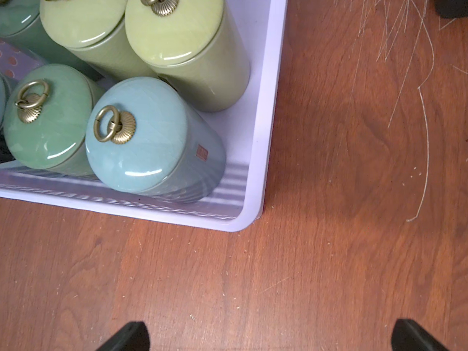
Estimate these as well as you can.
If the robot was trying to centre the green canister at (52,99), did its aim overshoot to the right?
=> yes
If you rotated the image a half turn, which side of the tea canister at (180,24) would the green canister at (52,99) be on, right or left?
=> right
